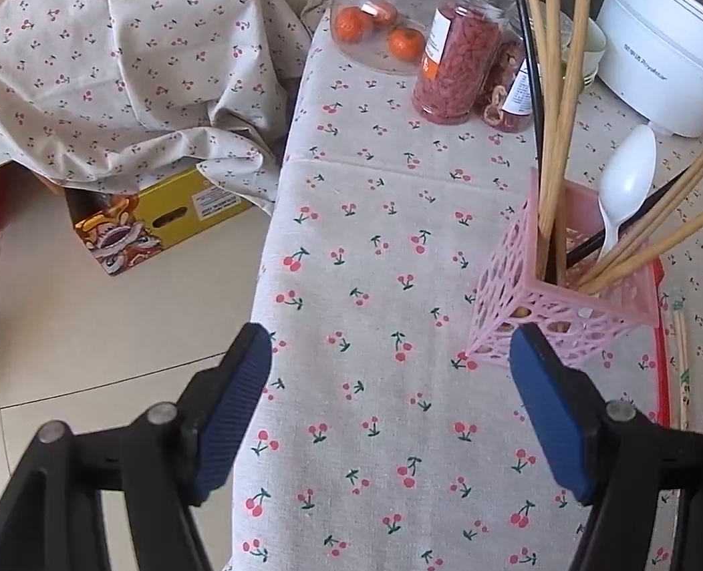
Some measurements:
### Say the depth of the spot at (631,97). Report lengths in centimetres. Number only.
37.0

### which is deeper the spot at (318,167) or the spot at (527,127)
spot at (527,127)

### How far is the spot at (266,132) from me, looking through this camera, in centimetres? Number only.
53.2

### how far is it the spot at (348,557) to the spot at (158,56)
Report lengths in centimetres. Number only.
49.6

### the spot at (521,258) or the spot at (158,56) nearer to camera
spot at (521,258)

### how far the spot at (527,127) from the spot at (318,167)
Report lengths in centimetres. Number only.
21.1

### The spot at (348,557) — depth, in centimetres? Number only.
18.7

